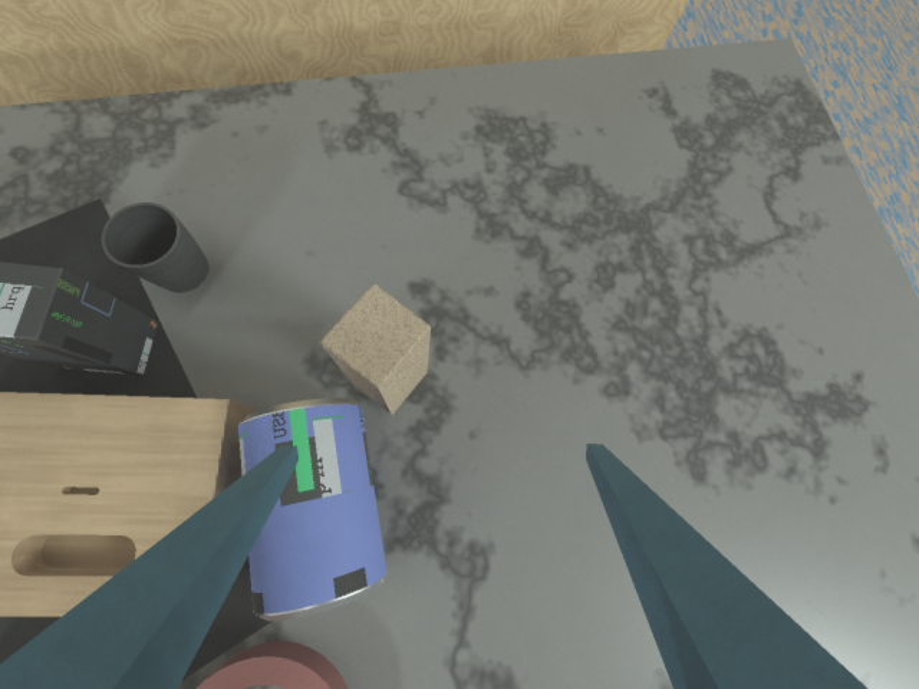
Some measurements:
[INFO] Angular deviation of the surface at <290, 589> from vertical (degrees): 78°
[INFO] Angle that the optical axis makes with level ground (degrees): 74°
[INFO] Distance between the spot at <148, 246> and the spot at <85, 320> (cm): 9 centimetres
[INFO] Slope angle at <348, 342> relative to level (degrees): 0°
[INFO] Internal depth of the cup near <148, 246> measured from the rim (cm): 5 centimetres
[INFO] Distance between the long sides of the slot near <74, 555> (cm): 2 centimetres
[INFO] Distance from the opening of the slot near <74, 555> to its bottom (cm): 2 centimetres
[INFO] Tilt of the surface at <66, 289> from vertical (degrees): 0°
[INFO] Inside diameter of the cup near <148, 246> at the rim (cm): 4 centimetres
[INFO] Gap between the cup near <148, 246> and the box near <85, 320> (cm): 2 centimetres
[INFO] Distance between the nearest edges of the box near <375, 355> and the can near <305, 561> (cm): 1 centimetre
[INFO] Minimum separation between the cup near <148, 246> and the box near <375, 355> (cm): 14 centimetres
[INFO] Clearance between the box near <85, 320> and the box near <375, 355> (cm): 15 centimetres
